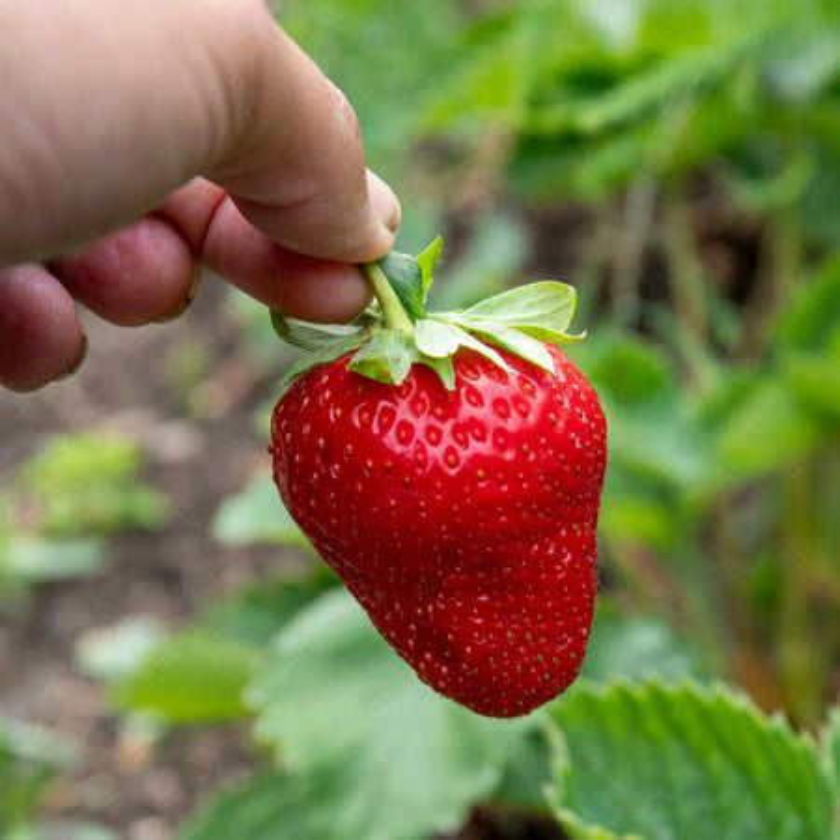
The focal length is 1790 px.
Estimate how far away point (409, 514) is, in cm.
24.6
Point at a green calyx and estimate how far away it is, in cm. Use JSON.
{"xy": [432, 331], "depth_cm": 24.5}
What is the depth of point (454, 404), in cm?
25.0
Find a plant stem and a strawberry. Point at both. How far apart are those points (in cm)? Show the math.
Plant stem: at (389, 301), depth ≈ 24.8 cm
Strawberry: at (452, 482), depth ≈ 24.7 cm
Offset across the image ≈ 2.6 cm
Depth offset = 24.8 - 24.7 = 0.1 cm
Total distance = √(offset across the image² + depth offset²) = √(2.6² + 0.1²) = 2.6 cm
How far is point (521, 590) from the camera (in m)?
0.251
